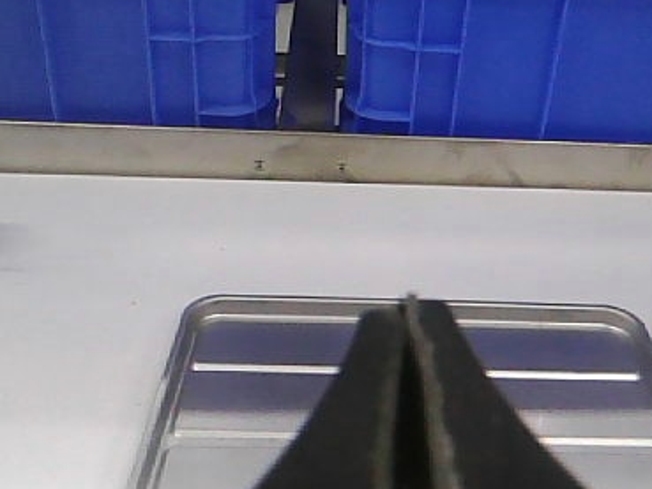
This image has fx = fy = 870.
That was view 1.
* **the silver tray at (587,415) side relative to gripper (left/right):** Right.
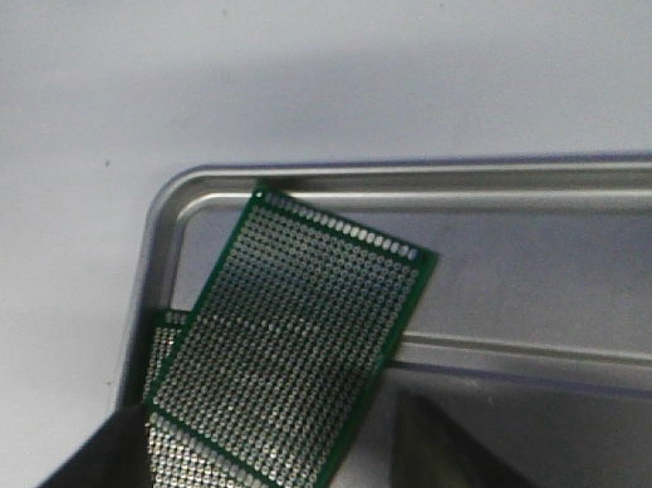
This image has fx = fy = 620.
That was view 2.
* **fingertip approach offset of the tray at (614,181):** 2.4 inches.
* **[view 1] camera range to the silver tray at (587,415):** 15.7 inches.
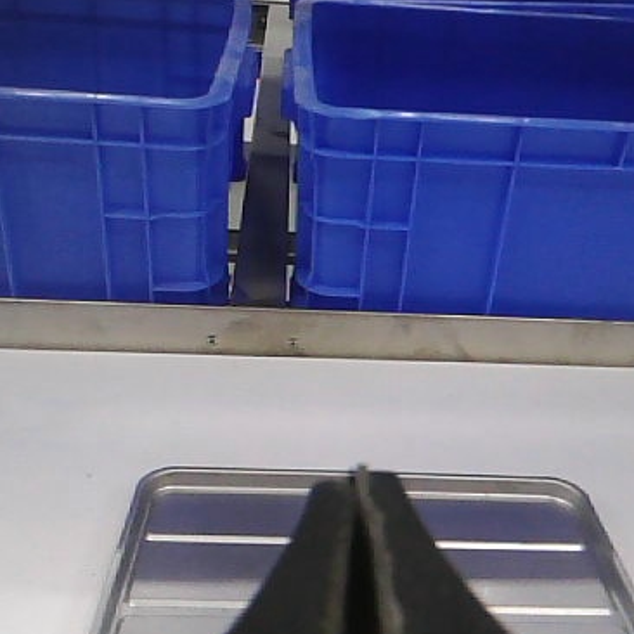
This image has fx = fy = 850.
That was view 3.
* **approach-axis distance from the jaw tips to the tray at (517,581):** 9.2 inches.
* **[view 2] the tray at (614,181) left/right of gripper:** Right.
